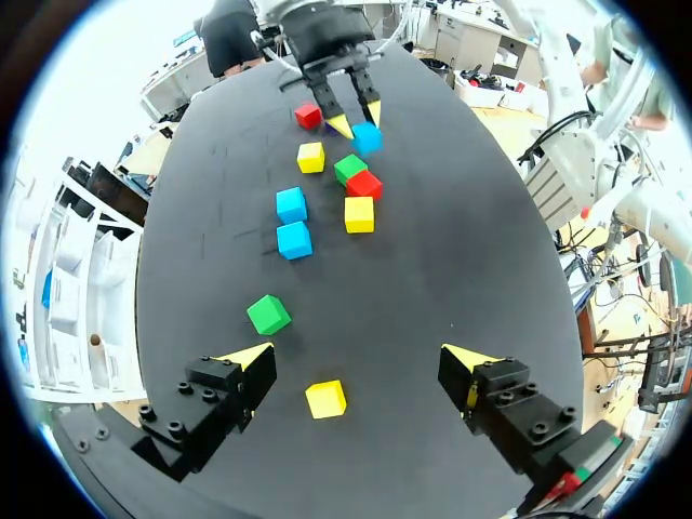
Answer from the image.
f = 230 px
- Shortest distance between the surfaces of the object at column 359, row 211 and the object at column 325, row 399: 160 millimetres
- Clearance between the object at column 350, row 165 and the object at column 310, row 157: 26 millimetres
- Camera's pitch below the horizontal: 71 deg
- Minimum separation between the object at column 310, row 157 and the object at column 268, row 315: 171 millimetres
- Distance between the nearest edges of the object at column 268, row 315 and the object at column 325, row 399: 66 millimetres
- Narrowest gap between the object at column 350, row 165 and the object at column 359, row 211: 30 millimetres
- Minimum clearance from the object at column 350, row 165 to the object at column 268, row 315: 153 millimetres
